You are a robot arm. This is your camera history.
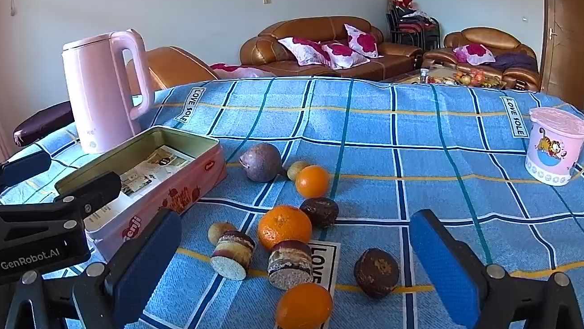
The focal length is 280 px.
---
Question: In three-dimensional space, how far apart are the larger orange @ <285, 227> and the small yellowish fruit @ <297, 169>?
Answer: about 4.3 inches

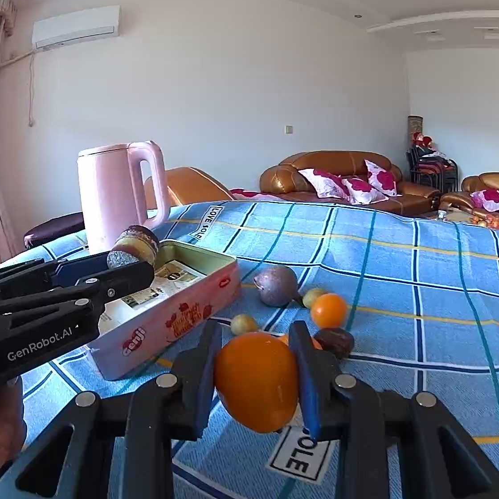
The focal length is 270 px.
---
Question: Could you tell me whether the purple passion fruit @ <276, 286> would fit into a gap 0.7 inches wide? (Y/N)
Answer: N

